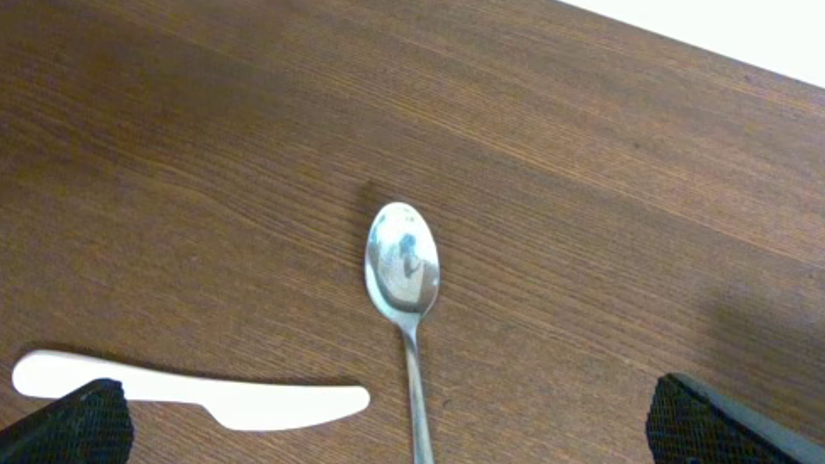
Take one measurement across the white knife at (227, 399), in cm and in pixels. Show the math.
Physical size ≈ 17.2 cm
Edges: (12, 375), (351, 414)
Apparent size = sqrt((351 - 12)^2 + (414 - 375)^2) = 341 px
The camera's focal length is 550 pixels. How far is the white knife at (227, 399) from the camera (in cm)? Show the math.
Depth = focal length * physical size / apparent size = 550 * 17.2 / 341 = 27.7 cm
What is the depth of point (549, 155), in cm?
35.3
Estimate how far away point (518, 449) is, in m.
0.276
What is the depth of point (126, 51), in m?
0.373
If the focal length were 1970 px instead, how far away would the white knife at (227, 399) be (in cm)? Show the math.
Depth = focal length * physical size / apparent size = 1970 * 17.2 / 341 = 99.4 cm
